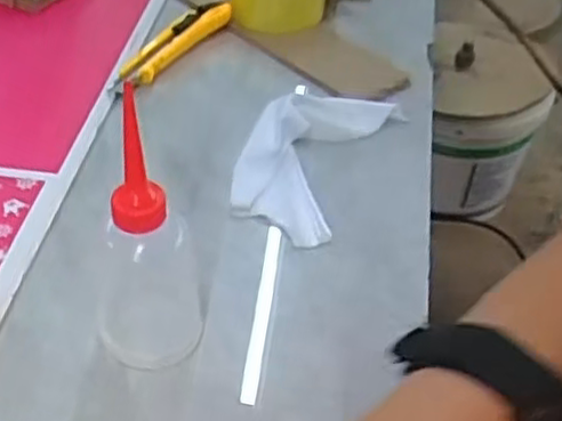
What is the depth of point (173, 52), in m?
0.706
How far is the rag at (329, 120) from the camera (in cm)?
60.0
